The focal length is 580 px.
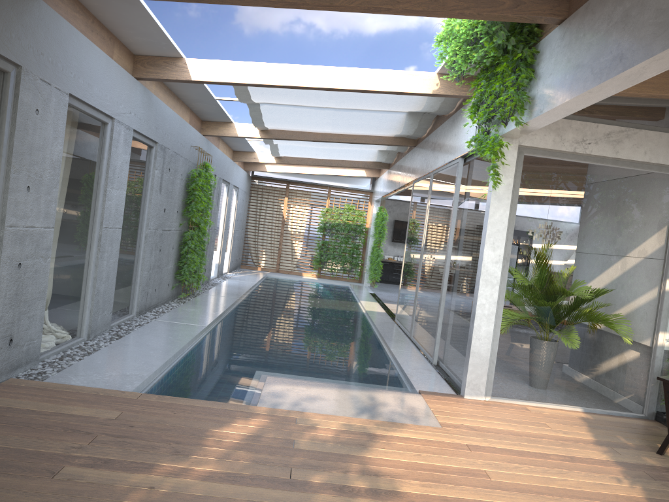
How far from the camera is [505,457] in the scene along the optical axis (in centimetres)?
438

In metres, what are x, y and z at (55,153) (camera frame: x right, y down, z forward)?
(-2.45, -0.86, 5.08)

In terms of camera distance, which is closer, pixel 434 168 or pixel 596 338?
pixel 596 338

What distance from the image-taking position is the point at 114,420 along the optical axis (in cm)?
412

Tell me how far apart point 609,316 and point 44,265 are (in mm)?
5562

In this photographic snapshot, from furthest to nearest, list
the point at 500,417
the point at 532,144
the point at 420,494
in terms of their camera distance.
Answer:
1. the point at 532,144
2. the point at 500,417
3. the point at 420,494

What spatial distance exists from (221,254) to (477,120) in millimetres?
10190

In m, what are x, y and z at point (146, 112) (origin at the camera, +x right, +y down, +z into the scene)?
(-2.42, -1.79, 7.46)

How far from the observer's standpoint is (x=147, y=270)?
8396 mm

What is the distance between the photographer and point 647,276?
19.9ft

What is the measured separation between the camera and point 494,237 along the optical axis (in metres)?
5.94

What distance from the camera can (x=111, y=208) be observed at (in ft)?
21.7

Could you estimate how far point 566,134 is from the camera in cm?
592

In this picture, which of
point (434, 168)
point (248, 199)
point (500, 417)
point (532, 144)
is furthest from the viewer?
point (248, 199)

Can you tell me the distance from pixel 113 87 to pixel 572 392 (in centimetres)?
585

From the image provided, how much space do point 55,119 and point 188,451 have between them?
10.2ft

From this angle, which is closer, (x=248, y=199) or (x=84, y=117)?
(x=84, y=117)

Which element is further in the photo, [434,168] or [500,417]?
[434,168]

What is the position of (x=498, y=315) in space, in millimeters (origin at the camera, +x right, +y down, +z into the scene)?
(1689, 664, 5981)

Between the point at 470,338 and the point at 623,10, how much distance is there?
343 centimetres

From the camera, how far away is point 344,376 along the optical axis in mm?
6611

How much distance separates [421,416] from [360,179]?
48.2 feet

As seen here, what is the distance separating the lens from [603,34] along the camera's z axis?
3.83m
